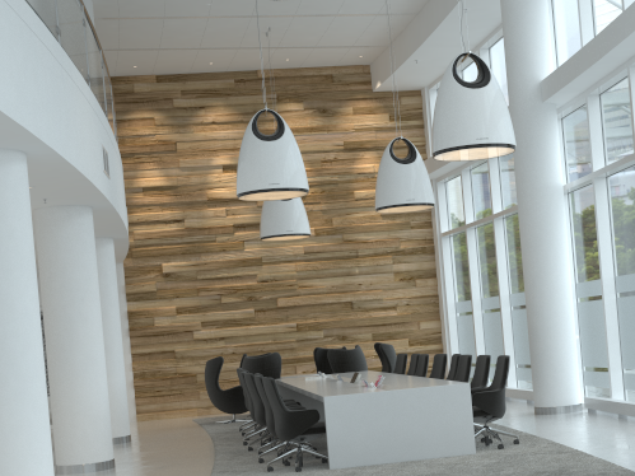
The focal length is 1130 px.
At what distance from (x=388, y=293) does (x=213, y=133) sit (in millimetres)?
4678

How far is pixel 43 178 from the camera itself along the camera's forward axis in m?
11.4

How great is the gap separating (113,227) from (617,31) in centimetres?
741

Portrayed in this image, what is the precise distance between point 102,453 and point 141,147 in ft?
33.6

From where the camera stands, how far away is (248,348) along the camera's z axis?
22.3 metres

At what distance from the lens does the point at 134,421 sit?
22072 millimetres

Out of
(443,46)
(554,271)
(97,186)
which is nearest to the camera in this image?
(97,186)

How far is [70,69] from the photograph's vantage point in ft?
36.6

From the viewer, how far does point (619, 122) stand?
14.2 metres

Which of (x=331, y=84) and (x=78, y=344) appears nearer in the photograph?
(x=78, y=344)

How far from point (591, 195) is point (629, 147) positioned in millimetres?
1604

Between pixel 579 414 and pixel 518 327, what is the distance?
423 centimetres

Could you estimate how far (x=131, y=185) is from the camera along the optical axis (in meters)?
22.5

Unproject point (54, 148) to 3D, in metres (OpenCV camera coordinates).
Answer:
(-2.21, -0.74, 9.88)

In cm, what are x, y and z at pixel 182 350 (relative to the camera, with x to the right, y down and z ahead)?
(-262, 221, 2222)

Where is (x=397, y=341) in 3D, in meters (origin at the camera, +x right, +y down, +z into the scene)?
(1.61, 2.08, 22.57)

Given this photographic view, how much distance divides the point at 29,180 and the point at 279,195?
341 centimetres

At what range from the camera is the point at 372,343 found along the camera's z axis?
22517mm

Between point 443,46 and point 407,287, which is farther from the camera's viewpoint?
point 407,287

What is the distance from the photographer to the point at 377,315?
889 inches

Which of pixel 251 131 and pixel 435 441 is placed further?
pixel 251 131

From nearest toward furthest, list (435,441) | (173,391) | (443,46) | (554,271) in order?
(435,441) → (554,271) → (443,46) → (173,391)

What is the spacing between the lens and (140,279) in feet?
73.3
